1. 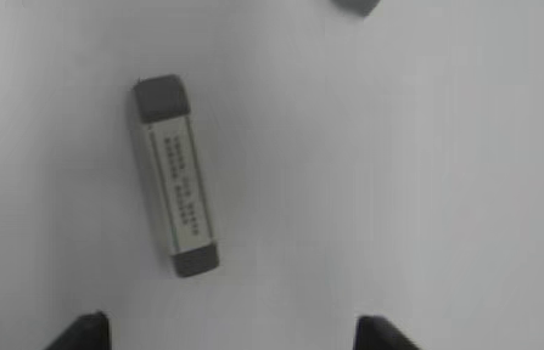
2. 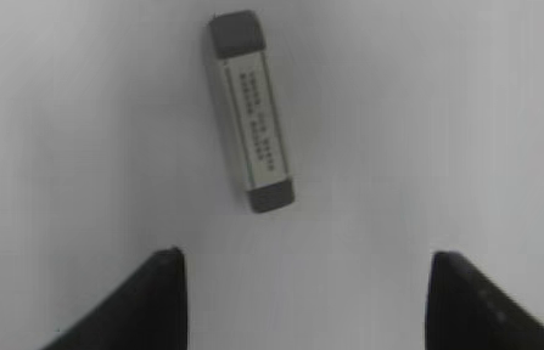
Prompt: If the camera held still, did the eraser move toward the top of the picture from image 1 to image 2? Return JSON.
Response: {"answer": "yes"}

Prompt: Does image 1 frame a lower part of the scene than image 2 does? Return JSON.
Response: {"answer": "no"}

